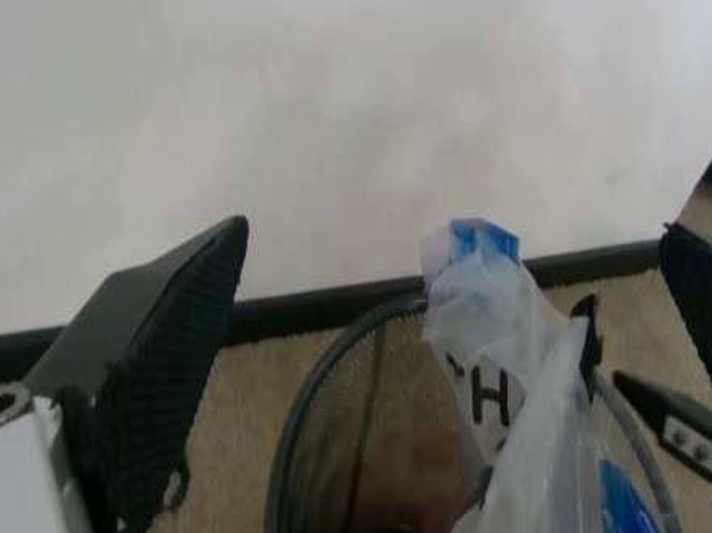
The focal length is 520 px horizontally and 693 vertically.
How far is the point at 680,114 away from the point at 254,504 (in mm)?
599

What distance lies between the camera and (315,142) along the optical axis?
48.4cm

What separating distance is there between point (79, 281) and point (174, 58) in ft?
0.66

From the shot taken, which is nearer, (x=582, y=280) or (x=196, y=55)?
(x=196, y=55)

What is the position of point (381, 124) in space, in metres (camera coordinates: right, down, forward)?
(0.026, -0.101, 0.493)

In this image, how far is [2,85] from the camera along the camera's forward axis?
0.39 meters

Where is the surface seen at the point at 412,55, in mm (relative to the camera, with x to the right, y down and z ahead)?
(51, -141, 456)

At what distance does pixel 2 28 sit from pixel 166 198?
152 millimetres

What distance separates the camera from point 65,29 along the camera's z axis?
1.220ft

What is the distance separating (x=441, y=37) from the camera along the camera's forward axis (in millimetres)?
453

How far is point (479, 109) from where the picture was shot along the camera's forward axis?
515mm

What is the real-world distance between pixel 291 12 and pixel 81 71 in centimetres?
15.4

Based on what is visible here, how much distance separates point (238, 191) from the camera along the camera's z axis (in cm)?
49.6

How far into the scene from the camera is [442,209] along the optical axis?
0.59 metres

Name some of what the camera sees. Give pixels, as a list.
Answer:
- bin (320,424)
- bag (518,458)

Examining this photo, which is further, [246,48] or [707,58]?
[707,58]

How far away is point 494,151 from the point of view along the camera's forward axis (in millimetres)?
555
